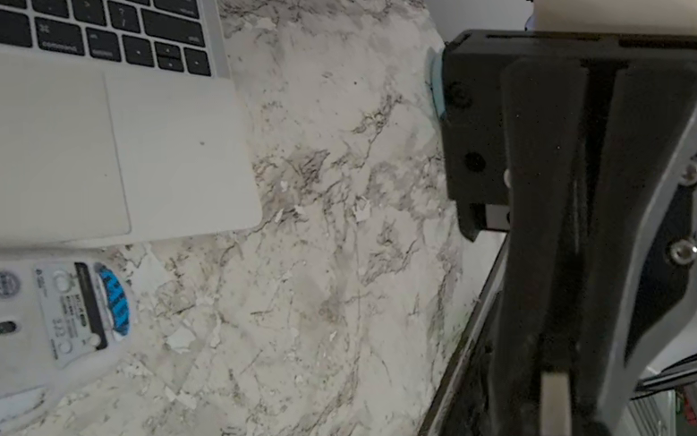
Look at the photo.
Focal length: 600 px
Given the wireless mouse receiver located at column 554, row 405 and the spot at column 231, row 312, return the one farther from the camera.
My answer is the spot at column 231, row 312.
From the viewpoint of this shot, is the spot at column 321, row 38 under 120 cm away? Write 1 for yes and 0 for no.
1
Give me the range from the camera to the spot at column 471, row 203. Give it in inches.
Its depth is about 6.7 in.
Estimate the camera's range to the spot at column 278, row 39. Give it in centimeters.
I'd estimate 49.8 cm.
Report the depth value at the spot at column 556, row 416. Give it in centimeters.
About 8.9 cm from the camera.
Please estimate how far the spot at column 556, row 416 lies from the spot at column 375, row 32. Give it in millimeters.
I get 562 mm.
